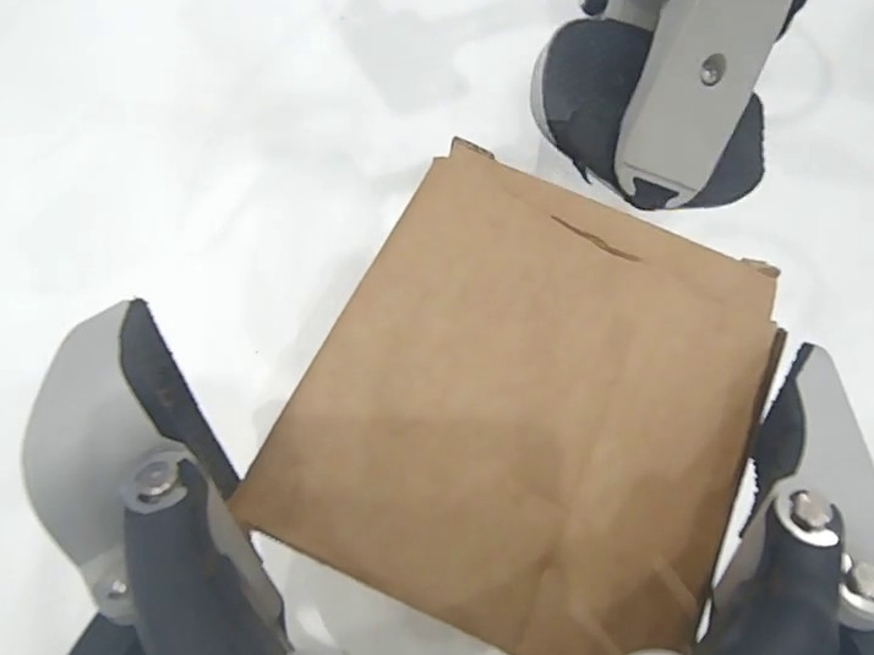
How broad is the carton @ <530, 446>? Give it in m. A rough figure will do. approx. 0.08 metres
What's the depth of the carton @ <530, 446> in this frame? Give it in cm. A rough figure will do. approx. 10 centimetres
